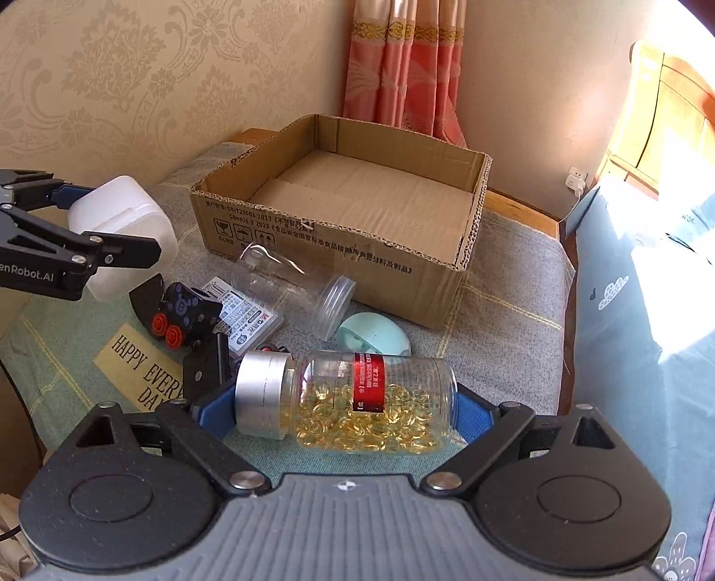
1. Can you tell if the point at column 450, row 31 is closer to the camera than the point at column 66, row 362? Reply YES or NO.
NO
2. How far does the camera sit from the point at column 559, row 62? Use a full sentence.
The distance between the lens and the point at column 559, row 62 is 31.8 inches.
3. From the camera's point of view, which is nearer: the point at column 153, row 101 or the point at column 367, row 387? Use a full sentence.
The nearer to the camera, of the point at column 153, row 101 and the point at column 367, row 387, is the point at column 367, row 387.
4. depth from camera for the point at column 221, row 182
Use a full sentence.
Measured from the camera, the point at column 221, row 182 is 12.1 inches away.
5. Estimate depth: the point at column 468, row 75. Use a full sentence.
The z-distance from the camera to the point at column 468, row 75 is 40.4 inches.
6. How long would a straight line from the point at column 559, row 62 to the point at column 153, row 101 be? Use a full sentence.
Between the point at column 559, row 62 and the point at column 153, row 101, the distance is 52.9 inches.
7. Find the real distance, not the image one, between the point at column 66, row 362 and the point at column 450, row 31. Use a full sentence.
The real-world distance between the point at column 66, row 362 and the point at column 450, row 31 is approximately 46.8 inches.
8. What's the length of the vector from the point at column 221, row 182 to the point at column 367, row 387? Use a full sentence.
distance from the point at column 221, row 182 to the point at column 367, row 387 is roughly 11.0 inches
